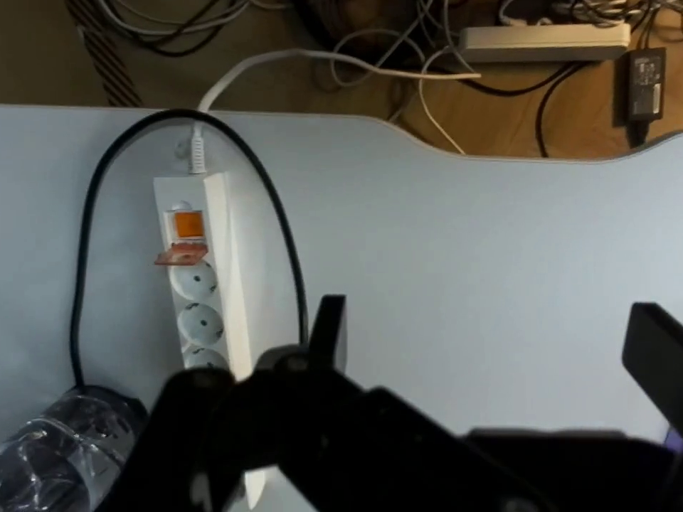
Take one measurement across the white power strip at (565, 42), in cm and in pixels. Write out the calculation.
Actual size ≈ 31.7 cm
Endpoints: (459, 45), (629, 41)
Size in the image = sqrt((629 - 459)^2 + (45 - 41)^2) = 170 px
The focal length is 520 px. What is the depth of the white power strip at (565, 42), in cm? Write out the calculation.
Depth = focal length * actual size / size in the image = 520 * 31.7 / 170 = 97.0 cm
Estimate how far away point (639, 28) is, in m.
1.03
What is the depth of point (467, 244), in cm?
43.9
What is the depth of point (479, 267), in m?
0.44
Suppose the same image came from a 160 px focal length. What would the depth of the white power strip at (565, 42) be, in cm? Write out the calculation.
Depth = focal length * actual size / size in the image = 160 * 31.7 / 170 = 29.8 cm
